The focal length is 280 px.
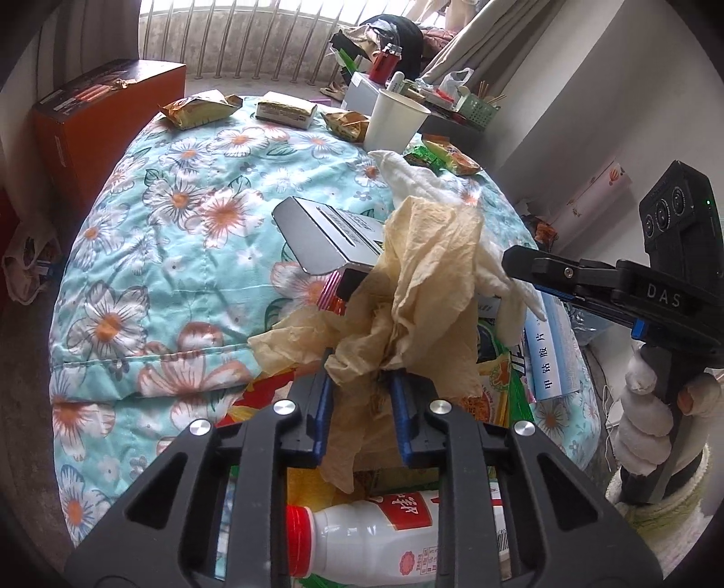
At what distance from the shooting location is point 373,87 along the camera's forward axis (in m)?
0.866

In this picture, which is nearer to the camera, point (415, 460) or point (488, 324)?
point (415, 460)

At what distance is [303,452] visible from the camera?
0.211 feet

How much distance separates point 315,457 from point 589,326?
5.408 ft

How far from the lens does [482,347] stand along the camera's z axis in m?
0.175

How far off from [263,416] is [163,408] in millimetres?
108

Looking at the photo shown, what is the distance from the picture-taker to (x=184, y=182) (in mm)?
199

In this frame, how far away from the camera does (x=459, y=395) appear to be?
0.110 meters

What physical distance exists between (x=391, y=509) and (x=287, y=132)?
35.6 centimetres

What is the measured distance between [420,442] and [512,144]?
1.434 metres

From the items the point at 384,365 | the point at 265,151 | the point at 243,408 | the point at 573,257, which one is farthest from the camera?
the point at 573,257

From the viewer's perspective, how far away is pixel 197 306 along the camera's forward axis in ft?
0.515

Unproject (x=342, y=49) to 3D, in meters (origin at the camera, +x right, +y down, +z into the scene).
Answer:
(-0.116, -1.276, 1.077)

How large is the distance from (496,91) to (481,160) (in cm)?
41.1

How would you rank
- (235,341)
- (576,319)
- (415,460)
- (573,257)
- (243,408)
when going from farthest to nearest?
(573,257)
(576,319)
(235,341)
(243,408)
(415,460)

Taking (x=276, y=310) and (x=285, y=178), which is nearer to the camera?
(x=276, y=310)

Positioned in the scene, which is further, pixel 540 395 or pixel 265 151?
pixel 265 151

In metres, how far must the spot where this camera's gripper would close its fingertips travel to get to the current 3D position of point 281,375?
0.044

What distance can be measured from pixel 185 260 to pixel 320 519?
7.11 inches

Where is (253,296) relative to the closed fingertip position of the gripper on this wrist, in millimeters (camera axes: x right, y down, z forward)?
(-73, -29, 43)

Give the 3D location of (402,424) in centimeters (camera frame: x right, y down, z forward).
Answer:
(1.1, 4.1, 7.5)

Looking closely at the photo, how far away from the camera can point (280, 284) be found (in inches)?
7.26

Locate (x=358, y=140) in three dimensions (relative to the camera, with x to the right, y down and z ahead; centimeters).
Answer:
(-0.8, -19.5, 33.1)

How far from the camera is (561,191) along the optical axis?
1360 mm

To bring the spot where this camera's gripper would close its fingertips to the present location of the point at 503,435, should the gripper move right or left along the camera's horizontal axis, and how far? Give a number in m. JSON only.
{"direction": "right", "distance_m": 0.043}

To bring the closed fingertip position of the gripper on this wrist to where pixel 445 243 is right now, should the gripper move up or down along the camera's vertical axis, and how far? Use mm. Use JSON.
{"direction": "up", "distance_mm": 50}

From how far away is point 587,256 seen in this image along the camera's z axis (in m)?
1.281
